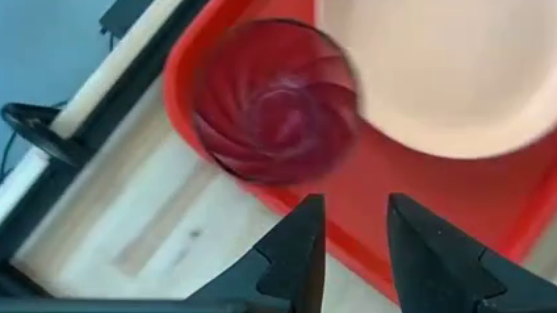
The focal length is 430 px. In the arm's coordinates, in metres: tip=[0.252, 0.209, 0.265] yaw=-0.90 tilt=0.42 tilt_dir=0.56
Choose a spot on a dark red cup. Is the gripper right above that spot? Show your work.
Dark red cup: at (256, 142)
Going straight down, the gripper lands at: (320, 183)
Error right in the picture: about -0.040 m
Error up in the picture: about 0.027 m
Picture right, in the arm's axes = (cos(yaw), sin(yaw)) = (cos(-0.90), sin(-0.90)) = (0.622, -0.783)
Picture up, in the arm's axes = (-sin(yaw), cos(yaw)) = (0.783, 0.622)
Move = error right * picture right + error up * picture up = -0.040 * (0.622, -0.783) + 0.027 * (0.783, 0.622) = (-0.004, 0.048) m
Target = tip + move = (0.252, 0.209) + (-0.004, 0.048) = (0.248, 0.257) m
Distance to move = sqrt((-0.004)^2 + 0.048^2) = 0.048 m
Lined up (within 0.02 m)? 0.048 >= 0.02, so no
